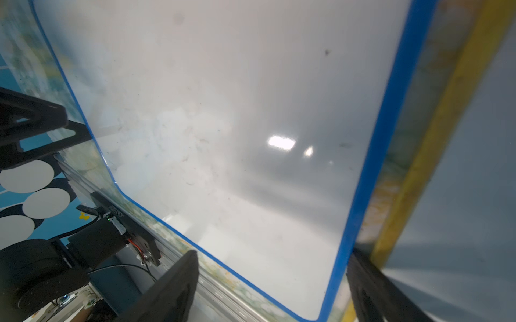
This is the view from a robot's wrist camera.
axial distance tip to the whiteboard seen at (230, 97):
0.027 metres
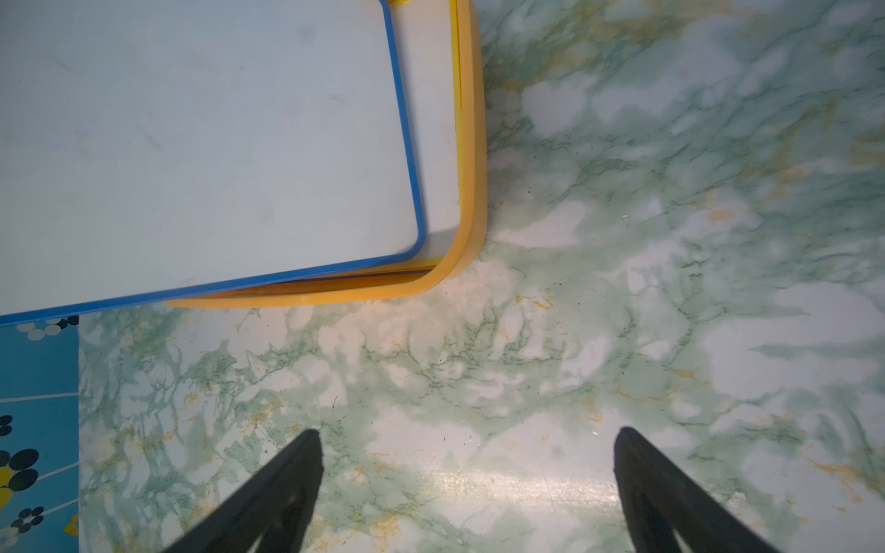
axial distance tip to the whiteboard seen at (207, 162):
0.131 metres
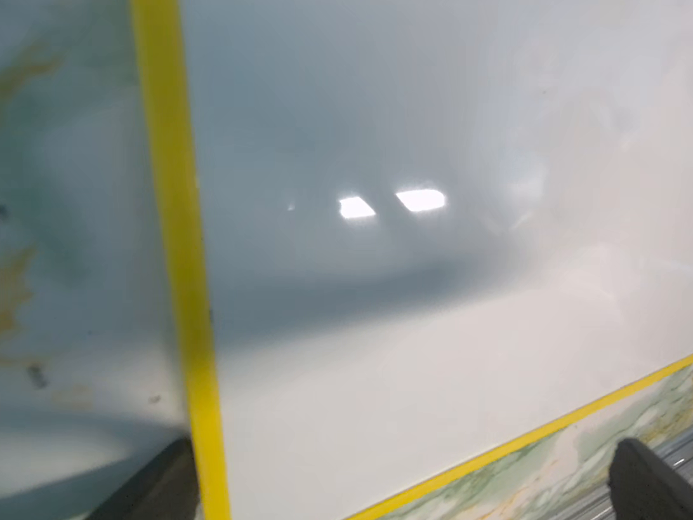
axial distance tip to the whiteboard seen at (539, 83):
0.036 metres
